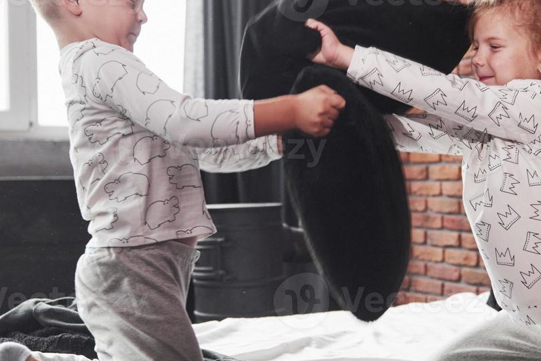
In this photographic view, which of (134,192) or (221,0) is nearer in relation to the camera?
(134,192)

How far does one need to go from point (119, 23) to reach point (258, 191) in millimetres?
2255

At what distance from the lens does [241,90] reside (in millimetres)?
1611

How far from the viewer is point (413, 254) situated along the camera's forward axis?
11.6 feet

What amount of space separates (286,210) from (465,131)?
2.15m

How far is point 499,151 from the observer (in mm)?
1478

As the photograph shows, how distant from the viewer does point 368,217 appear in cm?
144

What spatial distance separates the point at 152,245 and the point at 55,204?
71.8 inches

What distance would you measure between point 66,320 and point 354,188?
759 mm

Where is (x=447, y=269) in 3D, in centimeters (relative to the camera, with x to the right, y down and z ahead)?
(72, 36, 331)

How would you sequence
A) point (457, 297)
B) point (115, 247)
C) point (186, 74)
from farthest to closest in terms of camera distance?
1. point (186, 74)
2. point (457, 297)
3. point (115, 247)

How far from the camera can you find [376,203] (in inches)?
56.7

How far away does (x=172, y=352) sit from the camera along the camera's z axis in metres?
1.23

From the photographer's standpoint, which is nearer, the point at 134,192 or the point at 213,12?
the point at 134,192

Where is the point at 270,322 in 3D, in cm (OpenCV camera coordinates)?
(0, 38, 219)

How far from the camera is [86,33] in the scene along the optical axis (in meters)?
1.44

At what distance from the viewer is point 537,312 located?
1405 mm

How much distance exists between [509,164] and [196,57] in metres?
2.31

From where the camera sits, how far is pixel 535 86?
1.47 meters

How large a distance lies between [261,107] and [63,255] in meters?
1.97

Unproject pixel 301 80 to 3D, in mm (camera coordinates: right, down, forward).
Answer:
(56, -179, 1466)

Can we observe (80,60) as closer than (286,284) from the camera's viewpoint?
Yes

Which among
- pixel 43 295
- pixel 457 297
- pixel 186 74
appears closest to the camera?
pixel 457 297
